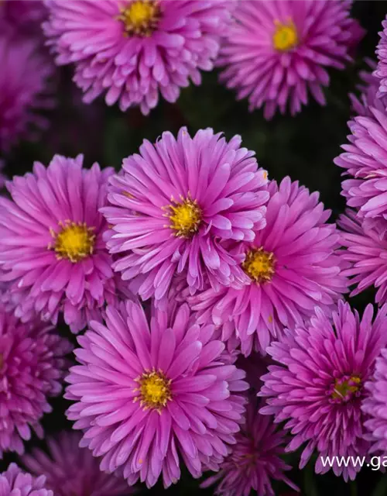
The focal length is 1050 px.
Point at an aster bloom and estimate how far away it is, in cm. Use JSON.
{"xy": [155, 394], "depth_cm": 20.2}
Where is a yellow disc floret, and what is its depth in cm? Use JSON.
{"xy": [73, 241], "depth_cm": 21.6}
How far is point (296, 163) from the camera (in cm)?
26.4
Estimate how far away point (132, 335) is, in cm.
20.0
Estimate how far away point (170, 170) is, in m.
0.201
